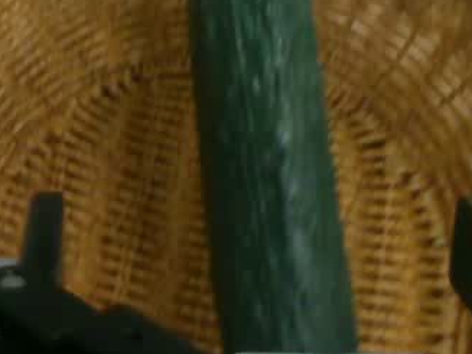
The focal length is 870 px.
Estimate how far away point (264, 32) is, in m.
0.244
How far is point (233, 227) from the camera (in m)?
0.229
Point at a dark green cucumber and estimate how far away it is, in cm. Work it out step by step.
Pixel: (279, 268)
Opposite edges: (198, 125), (324, 107)
Size in pixels = sqrt((324 - 198)^2 + (125 - 107)^2) = 127 px
True size: about 3.5 cm
Depth = focal length * true size / size in pixels = 870 * 3.5 / 127 = 24.0 cm
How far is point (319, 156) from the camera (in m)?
0.235
